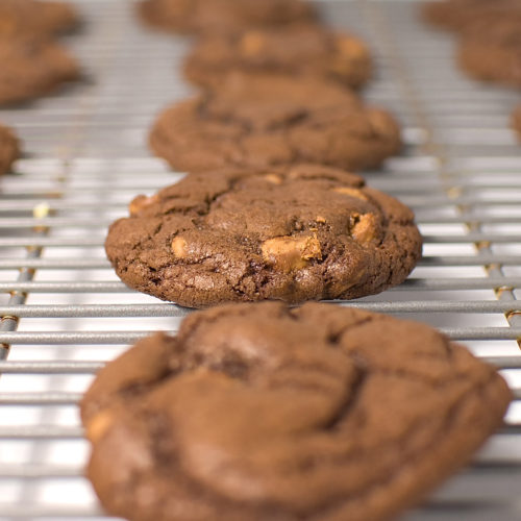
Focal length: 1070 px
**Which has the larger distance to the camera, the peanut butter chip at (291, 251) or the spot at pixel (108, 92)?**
The spot at pixel (108, 92) is further away.

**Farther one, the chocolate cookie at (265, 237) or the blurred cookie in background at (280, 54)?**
It would be the blurred cookie in background.

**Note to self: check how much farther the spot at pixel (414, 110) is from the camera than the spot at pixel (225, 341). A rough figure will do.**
The spot at pixel (414, 110) sits 13 centimeters further back.

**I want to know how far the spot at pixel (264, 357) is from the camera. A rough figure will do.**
About 20 centimeters from the camera.

